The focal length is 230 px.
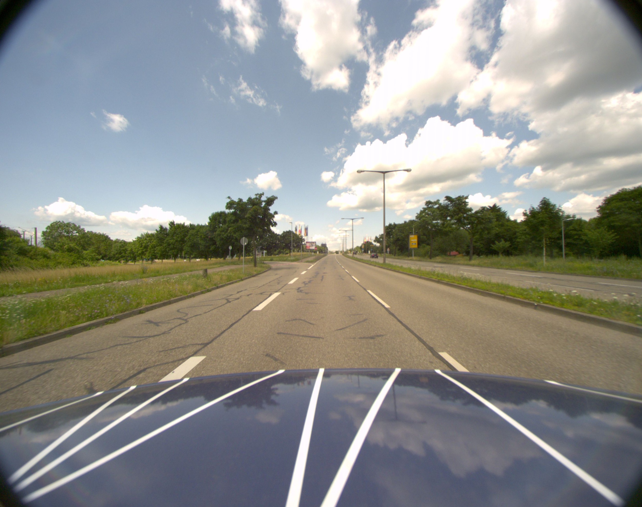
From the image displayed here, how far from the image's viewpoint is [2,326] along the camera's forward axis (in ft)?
14.7

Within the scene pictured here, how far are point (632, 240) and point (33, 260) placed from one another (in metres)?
95.3

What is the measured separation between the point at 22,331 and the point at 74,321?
0.74m

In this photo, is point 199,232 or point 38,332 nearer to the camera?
point 38,332

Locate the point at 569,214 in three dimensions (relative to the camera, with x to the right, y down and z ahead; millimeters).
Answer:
(41114, -6919, 37445)

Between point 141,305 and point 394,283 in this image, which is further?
point 394,283

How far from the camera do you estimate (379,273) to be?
17.4 meters

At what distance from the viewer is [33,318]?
16.8 ft

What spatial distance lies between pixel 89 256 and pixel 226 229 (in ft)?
159

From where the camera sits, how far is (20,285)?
9.89 metres

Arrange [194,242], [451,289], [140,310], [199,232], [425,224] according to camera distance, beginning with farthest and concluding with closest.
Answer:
[194,242] > [199,232] > [425,224] > [451,289] > [140,310]

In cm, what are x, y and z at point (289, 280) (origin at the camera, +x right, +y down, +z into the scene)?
(-218, 162, 1511)

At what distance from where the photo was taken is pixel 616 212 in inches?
1092

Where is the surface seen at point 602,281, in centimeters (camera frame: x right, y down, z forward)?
(1690, 152, 1358)

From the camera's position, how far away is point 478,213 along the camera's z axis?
27091mm

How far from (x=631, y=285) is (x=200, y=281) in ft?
74.6

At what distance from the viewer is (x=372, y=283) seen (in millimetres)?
12183

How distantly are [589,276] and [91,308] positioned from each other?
25.6 meters

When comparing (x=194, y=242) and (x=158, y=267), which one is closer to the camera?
(x=158, y=267)

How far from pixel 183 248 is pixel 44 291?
65.4 m

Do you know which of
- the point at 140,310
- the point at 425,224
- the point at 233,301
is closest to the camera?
the point at 140,310

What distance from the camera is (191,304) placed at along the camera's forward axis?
8302 mm

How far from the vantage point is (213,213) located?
5259cm
